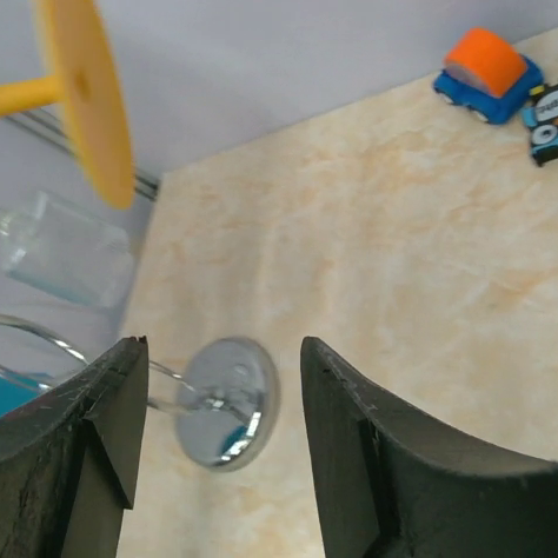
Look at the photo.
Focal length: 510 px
In this picture, the yellow disc near (73, 45) is positioned, with respect to the toy car near (489, 75), to the left.
Pushing the toy car near (489, 75) to the yellow disc near (73, 45) moves it, in depth from the camera, closer
